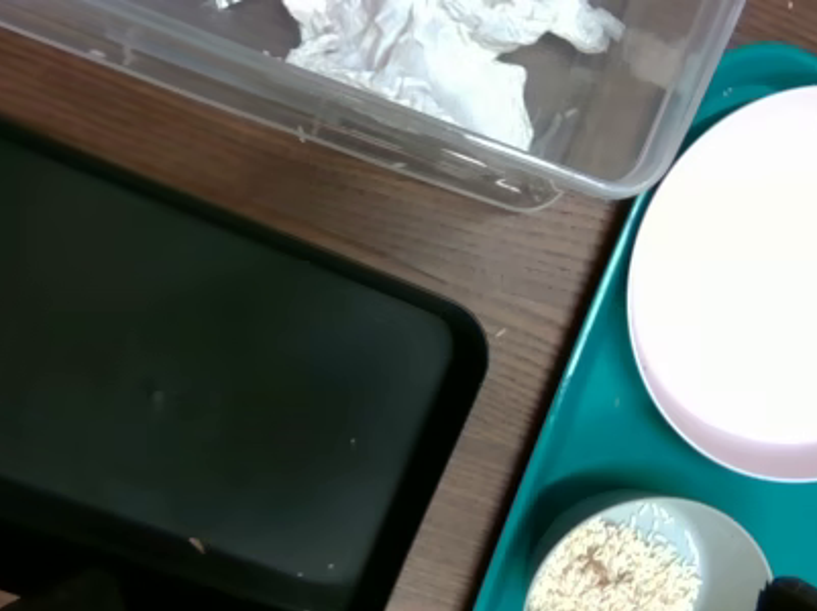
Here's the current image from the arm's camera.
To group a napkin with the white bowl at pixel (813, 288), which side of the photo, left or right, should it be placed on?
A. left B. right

B. right

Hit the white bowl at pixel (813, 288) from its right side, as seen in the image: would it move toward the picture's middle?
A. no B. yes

B. yes

